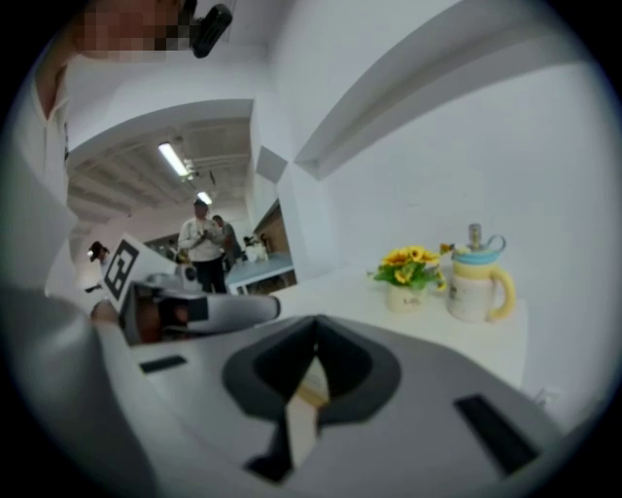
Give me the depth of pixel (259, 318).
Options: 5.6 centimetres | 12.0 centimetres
12.0 centimetres
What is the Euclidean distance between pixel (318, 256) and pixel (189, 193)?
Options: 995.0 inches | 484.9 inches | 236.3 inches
236.3 inches
